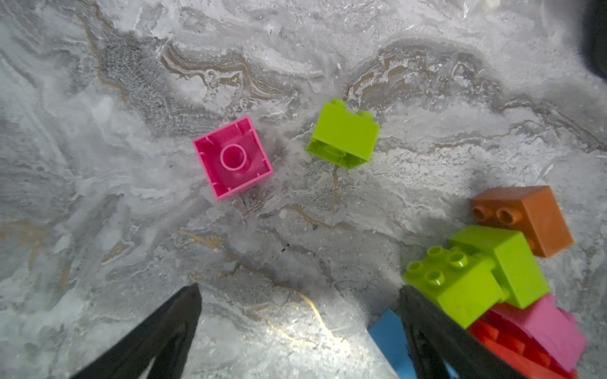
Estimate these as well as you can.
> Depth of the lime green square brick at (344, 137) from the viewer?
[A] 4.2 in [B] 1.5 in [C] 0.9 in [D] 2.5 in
A
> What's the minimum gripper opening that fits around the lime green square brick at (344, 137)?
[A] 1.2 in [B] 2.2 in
A
